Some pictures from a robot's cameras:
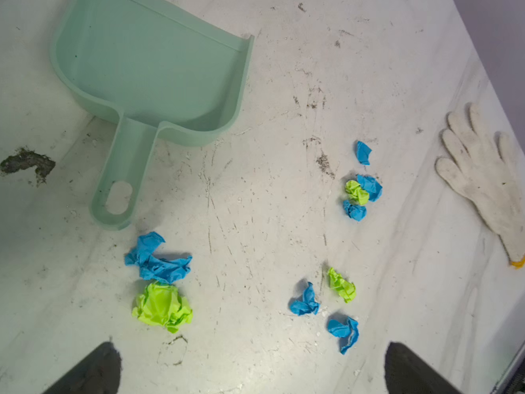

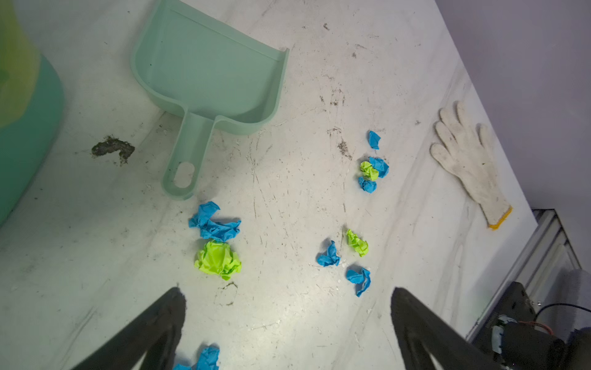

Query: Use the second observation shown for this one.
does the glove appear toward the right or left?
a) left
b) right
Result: b
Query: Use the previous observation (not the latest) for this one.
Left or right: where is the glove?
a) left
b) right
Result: b
